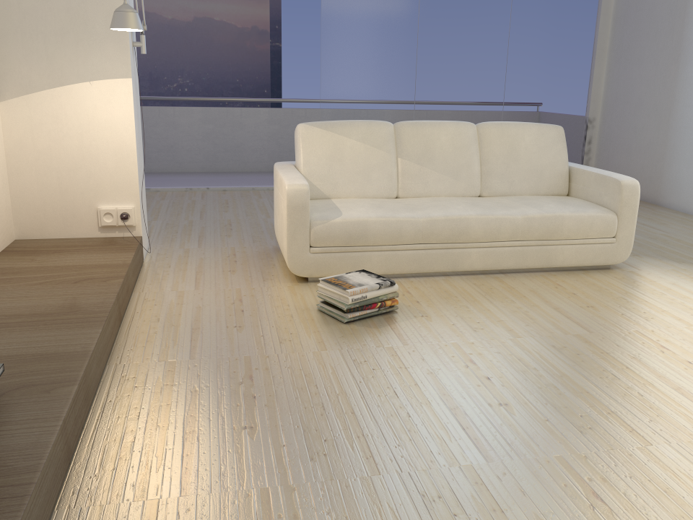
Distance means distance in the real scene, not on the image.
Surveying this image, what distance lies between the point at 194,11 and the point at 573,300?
32.9 feet

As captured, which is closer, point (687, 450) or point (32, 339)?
point (687, 450)

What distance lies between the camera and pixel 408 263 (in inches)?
145

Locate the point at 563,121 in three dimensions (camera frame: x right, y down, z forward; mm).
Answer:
(2397, -1528, 7042)

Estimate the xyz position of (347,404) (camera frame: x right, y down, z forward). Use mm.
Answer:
(4, 508, 2264)

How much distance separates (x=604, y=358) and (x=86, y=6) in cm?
320

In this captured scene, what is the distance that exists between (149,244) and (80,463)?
2262mm

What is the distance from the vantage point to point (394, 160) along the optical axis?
4130 millimetres

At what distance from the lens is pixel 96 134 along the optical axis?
3691mm

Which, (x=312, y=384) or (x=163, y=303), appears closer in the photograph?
(x=312, y=384)

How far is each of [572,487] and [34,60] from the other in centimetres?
339

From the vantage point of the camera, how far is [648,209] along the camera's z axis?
5.99 metres

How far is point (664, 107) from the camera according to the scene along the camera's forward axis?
605 cm

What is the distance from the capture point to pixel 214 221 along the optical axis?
16.7ft

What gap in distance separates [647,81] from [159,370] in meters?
5.71

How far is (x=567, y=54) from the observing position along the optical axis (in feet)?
22.4

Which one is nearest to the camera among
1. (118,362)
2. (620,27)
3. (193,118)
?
(118,362)

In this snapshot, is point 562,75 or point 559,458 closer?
point 559,458

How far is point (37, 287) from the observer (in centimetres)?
292

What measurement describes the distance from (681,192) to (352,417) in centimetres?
494

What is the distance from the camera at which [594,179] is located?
4118 mm

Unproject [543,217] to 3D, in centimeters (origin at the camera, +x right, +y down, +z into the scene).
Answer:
(117, -25, 378)

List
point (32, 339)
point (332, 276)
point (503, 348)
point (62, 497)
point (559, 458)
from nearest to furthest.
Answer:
1. point (62, 497)
2. point (559, 458)
3. point (32, 339)
4. point (503, 348)
5. point (332, 276)
